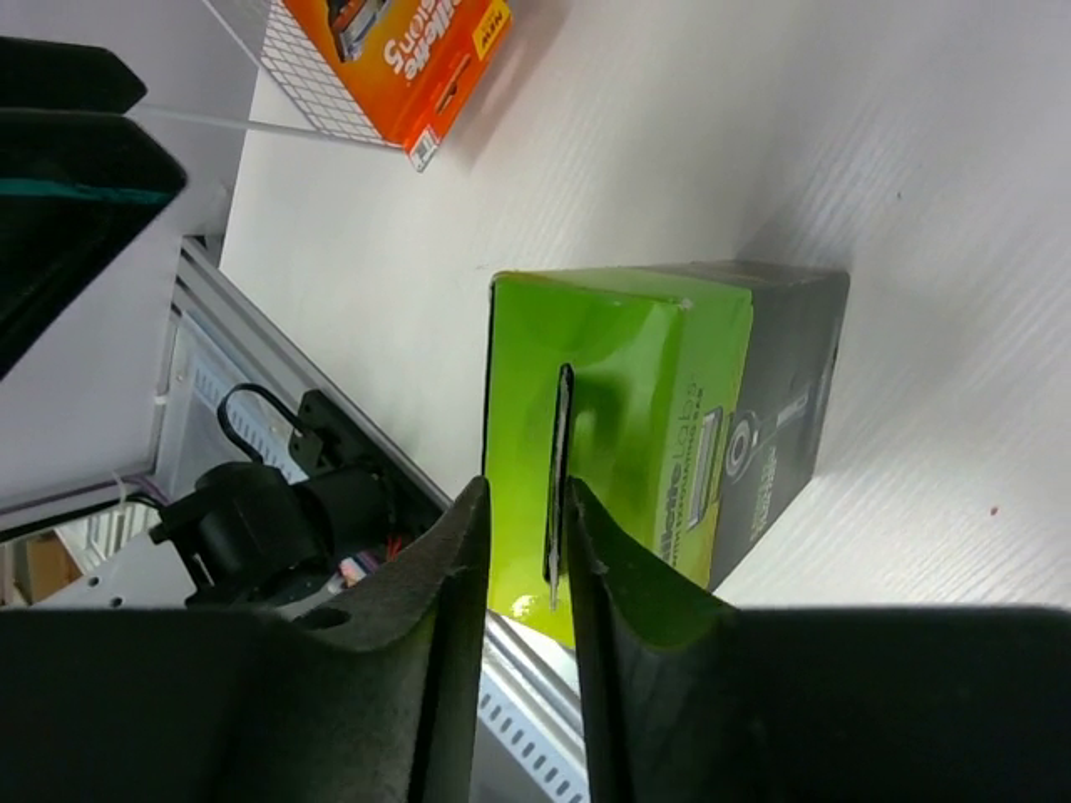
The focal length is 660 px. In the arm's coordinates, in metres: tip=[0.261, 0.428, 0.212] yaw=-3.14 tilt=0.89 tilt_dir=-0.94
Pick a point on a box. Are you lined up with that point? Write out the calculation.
Box: at (700, 363)
Spot straight below the gripper: (560, 478)
Error right in the image ~ 0.027 m
Error up in the image ~ 0.028 m
Image right, in the arm's axes = (cos(yaw), sin(yaw)) = (cos(-3.14), sin(-3.14)) = (-1.000, -0.002)
Image up, in the arm's axes = (-sin(yaw), cos(yaw)) = (0.002, -1.000)
Move = error right * image right + error up * image up = 0.027 * (-1.000, -0.002) + 0.028 * (0.002, -1.000) = (-0.027, -0.028) m
Target = tip + move = (0.261, 0.428) + (-0.027, -0.028) = (0.234, 0.400) m
Distance to move = sqrt((-0.027)**2 + (-0.028)**2) = 0.039 m
Lined up (within 0.02 m)? 0.039 >= 0.02, so no
